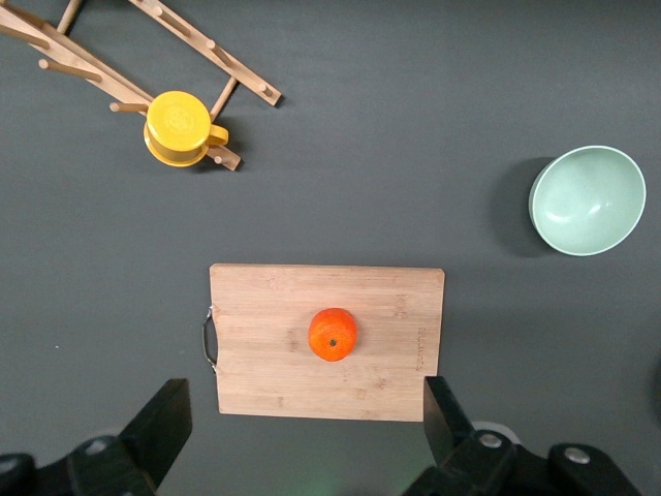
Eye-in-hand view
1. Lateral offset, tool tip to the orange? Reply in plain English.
Measured sideways from the fingers, the position of the orange is 0.9 centimeters to the right.
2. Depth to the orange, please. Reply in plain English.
The distance from the camera to the orange is 52.3 centimeters.
